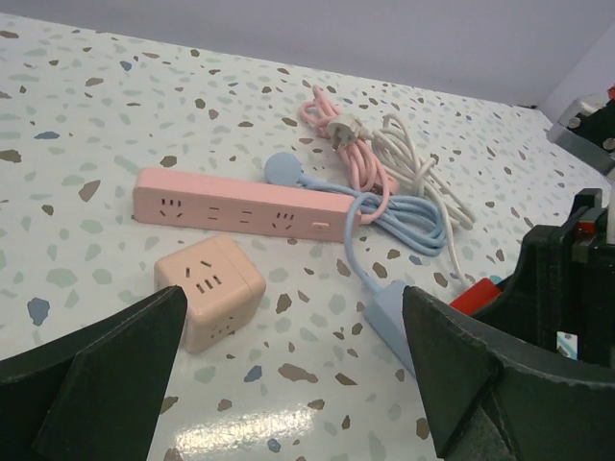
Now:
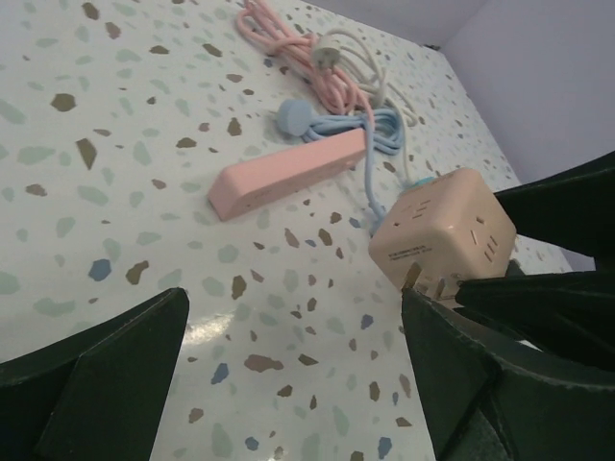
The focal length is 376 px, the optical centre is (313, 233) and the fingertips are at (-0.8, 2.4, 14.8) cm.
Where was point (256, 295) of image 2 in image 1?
[299, 312]
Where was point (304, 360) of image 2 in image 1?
[341, 379]
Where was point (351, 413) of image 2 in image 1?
[390, 444]
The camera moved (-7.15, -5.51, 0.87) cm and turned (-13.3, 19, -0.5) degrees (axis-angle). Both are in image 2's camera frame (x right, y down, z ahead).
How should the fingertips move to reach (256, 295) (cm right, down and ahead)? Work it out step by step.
Match in image 1: (299, 312)
Lens distortion: small
Corrected for the turn = (299, 312) rotated by (13.3, -19, 0.5) degrees = (169, 224)
Disparity in x = 169 - 256 = -87 px
Pixels from centre = 169 - 313 = -144 px
Depth = (focal length · move right - pixels from centre · move ahead) / disparity = (376 · (-7.15) - (-144) · 0.87) / (-87) = (-2688.4 - (-125.28)) / (-87) = -2563.12 / (-87) = 29.5 cm
Right of the camera = (x - centre x) · depth / focal length = (256 - 313) · 29.5 / 376 = -4.5 cm
Down from the camera = (y - centre y) · depth / focal length = (295 - 233) · 29.5 / 376 = 4.9 cm
From the fingertips = (right, down, depth) - fingertips = (-4.5, 4.9, 29.5) - (-0.8, 2.4, 14.8) = (-3.7, 2.5, 14.7) cm
Would the fingertips close on that exact spot? no
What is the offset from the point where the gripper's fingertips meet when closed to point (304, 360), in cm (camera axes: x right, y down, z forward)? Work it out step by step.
Match in image 1: (341, 379)
Lens distortion: small
Corrected for the turn = (341, 379) rotated by (13.3, -19, 0.5) degrees = (215, 287)
Disparity in x = 215 - 304 = -89 px
Pixels from centre = 215 - 313 = -98 px
Depth = (focal length · move right - pixels from centre · move ahead) / disparity = (376 · (-7.15) - (-98) · 0.87) / (-89) = (-2688.4 - (-85.26)) / (-89) = -2603.14 / (-89) = 29.2 cm
Right of the camera = (x - centre x) · depth / focal length = (304 - 313) · 29.2 / 376 = -0.7 cm
Down from the camera = (y - centre y) · depth / focal length = (360 - 233) · 29.2 / 376 = 9.9 cm
From the fingertips = (right, down, depth) - fingertips = (-0.7, 9.9, 29.2) - (-0.8, 2.4, 14.8) = (0.1, 7.5, 14.4) cm
Would the fingertips close on that exact spot? no
